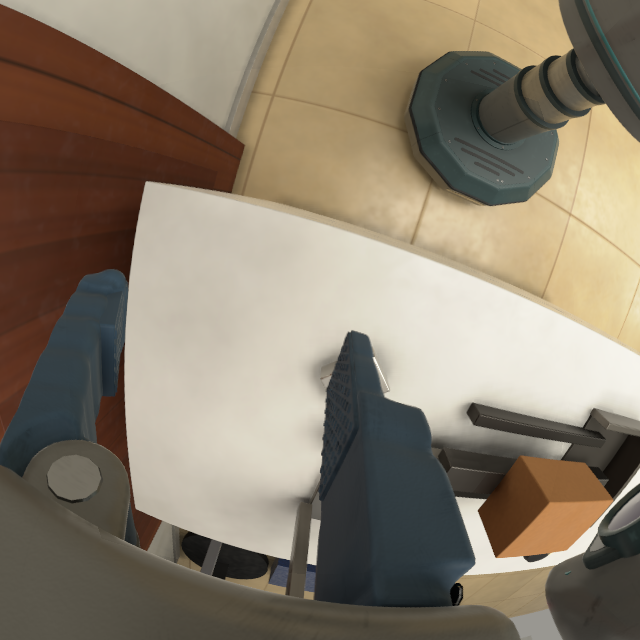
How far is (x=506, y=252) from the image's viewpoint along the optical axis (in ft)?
3.39

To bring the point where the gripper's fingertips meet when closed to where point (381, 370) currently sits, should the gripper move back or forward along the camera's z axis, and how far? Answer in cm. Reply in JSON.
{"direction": "forward", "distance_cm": 17.3}

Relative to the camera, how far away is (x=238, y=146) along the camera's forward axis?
914 mm

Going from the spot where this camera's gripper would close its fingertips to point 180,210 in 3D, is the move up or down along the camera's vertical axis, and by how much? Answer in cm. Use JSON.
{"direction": "up", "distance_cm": 13.2}

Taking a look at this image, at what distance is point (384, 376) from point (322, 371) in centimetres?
6.4

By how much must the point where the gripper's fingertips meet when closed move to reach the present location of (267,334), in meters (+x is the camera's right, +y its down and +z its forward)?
(-0.062, -0.003, 0.195)

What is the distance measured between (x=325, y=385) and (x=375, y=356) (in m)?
0.06

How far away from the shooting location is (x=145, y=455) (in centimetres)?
41.3

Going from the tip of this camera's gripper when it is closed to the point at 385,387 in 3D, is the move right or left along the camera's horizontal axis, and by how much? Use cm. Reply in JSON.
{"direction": "right", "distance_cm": 6.0}

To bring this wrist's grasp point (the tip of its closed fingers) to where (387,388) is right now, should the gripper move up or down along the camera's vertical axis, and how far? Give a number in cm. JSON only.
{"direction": "down", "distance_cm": 5.2}

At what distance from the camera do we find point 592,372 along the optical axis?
0.34 metres

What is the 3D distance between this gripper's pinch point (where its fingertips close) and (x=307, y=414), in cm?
24.4

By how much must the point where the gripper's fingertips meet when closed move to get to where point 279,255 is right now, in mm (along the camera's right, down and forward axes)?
(-47, -81, 168)

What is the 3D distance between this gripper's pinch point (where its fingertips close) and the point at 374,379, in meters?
0.04

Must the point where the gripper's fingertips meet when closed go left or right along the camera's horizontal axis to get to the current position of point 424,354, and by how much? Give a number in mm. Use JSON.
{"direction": "right", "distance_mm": 107}

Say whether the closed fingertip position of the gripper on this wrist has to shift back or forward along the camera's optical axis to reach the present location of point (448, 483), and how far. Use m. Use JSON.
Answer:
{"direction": "back", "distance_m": 0.084}

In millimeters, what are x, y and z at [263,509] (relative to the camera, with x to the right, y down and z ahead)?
(-86, 290, 432)

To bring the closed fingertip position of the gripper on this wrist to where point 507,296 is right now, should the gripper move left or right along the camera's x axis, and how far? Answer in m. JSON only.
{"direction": "right", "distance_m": 0.197}

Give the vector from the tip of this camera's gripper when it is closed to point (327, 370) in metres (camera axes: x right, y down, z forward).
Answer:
(0.001, 0.034, 0.187)
